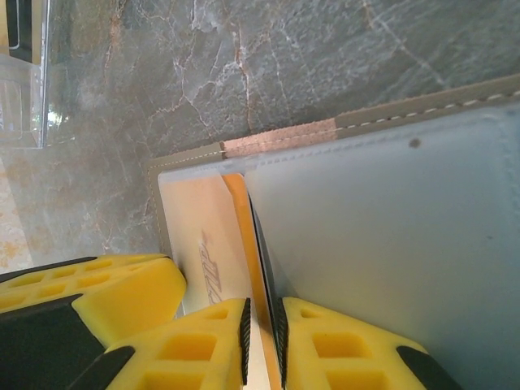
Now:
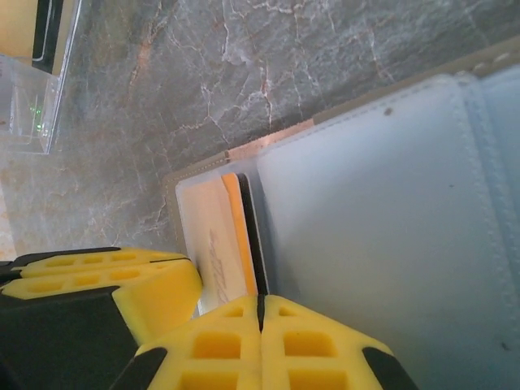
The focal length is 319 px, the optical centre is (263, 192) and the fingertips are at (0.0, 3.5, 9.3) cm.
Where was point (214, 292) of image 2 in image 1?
[205, 293]
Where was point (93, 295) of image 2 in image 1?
[51, 306]
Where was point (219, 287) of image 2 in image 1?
[212, 289]
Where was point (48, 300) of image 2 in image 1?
[4, 316]
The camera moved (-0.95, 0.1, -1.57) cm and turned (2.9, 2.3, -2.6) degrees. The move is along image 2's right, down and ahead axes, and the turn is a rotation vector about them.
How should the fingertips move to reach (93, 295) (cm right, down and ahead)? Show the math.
In image 1: (51, 306)
Lens distortion: small
Without the rotation = (51, 306) rotated by (-2.9, -2.3, 2.6) degrees = (22, 318)
Disparity in x = 22 − 93 = -71 px
Pixels from centre = 22 − 263 = -241 px
Depth = (focal length × move right − pixels from centre × move ahead) ÷ disparity = (319 × (-0.95) − (-241) × (-1.57)) ÷ (-71) = (-303.05 − 378.37) ÷ (-71) = -681.42 ÷ (-71) = 9.6 cm
Right of the camera = (x − centre x) × depth ÷ focal length = (93 − 263) × 9.6 ÷ 319 = -5.1 cm
Down from the camera = (y − centre y) × depth ÷ focal length = (295 − 192) × 9.6 ÷ 319 = 3.1 cm
Offset = (right, down, depth) − fingertips = (-5.1, 3.1, 9.6) − (0.0, 3.5, 9.3) = (-5.1, -0.4, 0.3) cm
If I closed now, would that point be between the fingertips? no
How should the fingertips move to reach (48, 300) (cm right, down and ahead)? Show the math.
In image 1: (4, 316)
Lens distortion: small
Without the rotation = (4, 316) rotated by (-2.9, -2.3, 2.6) degrees = (-30, 327)
Disparity in x = -30 − 48 = -78 px
Pixels from centre = -30 − 263 = -293 px
Depth = (focal length × move right − pixels from centre × move ahead) ÷ disparity = (319 × (-0.95) − (-293) × (-1.57)) ÷ (-78) = (-303.05 − 460.01) ÷ (-78) = -763.06 ÷ (-78) = 9.8 cm
Right of the camera = (x − centre x) × depth ÷ focal length = (48 − 263) × 9.8 ÷ 319 = -6.6 cm
Down from the camera = (y − centre y) × depth ÷ focal length = (300 − 192) × 9.8 ÷ 319 = 3.3 cm
Offset = (right, down, depth) − fingertips = (-6.6, 3.3, 9.8) − (0.0, 3.5, 9.3) = (-6.6, -0.2, 0.5) cm
If I closed now, would that point be between the fingertips? no
